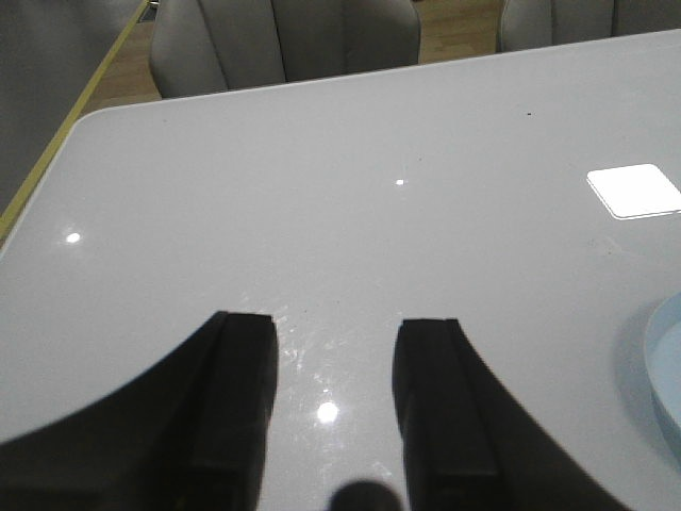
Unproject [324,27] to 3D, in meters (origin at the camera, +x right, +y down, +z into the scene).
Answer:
(-0.034, -0.398, 1.020)

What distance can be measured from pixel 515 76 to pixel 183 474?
77.1 centimetres

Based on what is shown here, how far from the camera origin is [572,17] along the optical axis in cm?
94.5

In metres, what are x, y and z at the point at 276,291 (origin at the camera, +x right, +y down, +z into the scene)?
(-0.061, 0.055, 0.486)

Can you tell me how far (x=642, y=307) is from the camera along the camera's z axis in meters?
0.43

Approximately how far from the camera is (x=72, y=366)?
447mm

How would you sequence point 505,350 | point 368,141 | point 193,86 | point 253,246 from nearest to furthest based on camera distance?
point 505,350 → point 253,246 → point 368,141 → point 193,86

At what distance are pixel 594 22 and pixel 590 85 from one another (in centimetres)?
33.8

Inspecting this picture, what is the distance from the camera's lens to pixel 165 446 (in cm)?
7.1

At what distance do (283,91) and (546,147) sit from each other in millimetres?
394

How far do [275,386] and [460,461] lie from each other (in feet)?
0.17

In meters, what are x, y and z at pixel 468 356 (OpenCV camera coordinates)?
(0.024, 0.024, 0.100)

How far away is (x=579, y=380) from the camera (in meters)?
0.38

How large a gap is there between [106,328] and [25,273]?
0.472ft

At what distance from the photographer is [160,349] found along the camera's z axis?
450 mm

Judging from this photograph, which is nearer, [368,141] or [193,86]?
[368,141]

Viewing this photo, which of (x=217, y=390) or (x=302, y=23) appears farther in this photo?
(x=302, y=23)

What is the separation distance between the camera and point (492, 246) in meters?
0.50

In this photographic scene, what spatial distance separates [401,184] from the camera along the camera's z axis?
1.933 feet

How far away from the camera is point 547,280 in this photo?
0.46 m

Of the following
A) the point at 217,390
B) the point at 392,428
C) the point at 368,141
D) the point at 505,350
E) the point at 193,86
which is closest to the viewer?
the point at 217,390

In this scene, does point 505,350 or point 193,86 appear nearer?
point 505,350

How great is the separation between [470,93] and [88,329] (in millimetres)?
556
